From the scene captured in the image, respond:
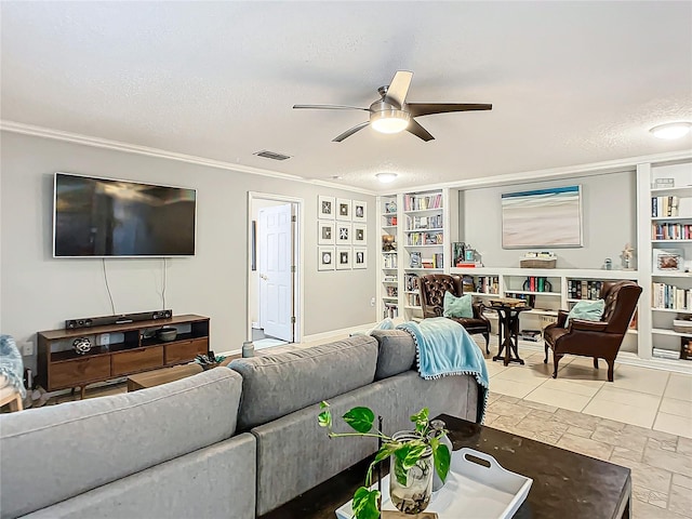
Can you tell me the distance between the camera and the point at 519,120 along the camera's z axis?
11.0ft

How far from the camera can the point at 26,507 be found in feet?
2.90

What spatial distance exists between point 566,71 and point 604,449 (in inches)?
94.8

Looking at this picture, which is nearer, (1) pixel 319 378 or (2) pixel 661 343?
(1) pixel 319 378

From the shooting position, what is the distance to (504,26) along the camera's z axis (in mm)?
1992

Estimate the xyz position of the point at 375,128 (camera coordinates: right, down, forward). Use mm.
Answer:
(200, -885, 2754)

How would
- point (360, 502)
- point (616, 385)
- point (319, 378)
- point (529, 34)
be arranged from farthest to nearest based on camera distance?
point (616, 385) → point (529, 34) → point (319, 378) → point (360, 502)

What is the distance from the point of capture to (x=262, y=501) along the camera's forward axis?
51.7 inches

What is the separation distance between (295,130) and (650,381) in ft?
14.0

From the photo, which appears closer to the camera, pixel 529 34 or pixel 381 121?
pixel 529 34

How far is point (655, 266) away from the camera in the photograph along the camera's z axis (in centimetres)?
462

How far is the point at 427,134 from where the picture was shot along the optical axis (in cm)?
298

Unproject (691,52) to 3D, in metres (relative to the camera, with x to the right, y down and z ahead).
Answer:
(1.89, -1.13, 2.23)

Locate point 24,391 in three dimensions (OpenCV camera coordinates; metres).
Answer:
(-2.32, 0.96, 2.95)

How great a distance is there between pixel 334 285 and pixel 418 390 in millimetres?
4370

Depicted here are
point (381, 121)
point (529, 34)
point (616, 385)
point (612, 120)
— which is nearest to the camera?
point (529, 34)

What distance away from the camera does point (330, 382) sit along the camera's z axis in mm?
1615

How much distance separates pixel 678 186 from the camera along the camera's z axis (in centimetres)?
451

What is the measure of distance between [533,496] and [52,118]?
4.05 meters

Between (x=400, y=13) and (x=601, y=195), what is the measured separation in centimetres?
443

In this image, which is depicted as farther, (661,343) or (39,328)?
(661,343)

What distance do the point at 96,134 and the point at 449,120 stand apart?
3.16 m

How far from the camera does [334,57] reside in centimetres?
230
